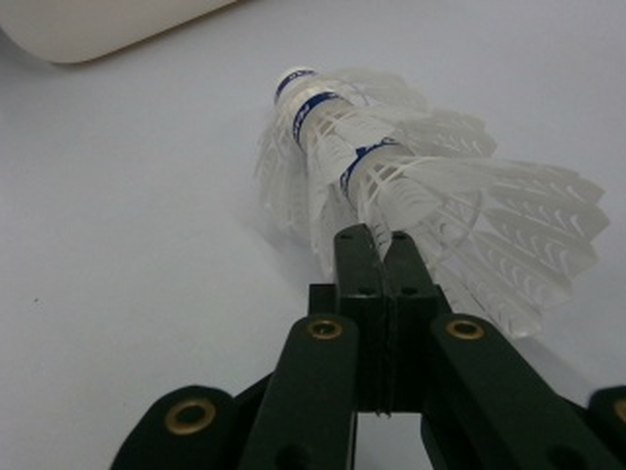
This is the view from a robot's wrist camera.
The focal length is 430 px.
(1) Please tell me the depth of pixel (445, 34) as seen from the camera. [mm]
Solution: 237 millimetres
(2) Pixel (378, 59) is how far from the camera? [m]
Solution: 0.226 metres
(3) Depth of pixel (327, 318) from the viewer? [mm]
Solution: 74 millimetres
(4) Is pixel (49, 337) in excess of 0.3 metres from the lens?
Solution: no
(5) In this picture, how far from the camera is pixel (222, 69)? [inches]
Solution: 9.1 inches
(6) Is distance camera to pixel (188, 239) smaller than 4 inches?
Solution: no
